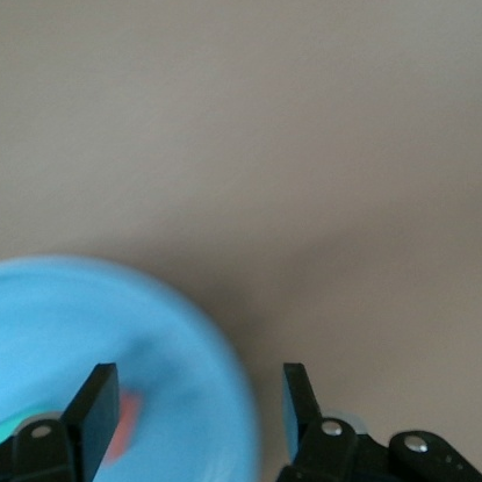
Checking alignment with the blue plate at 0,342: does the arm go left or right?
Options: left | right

left

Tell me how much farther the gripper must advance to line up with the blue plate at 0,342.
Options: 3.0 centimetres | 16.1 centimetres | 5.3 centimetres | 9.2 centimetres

5.3 centimetres

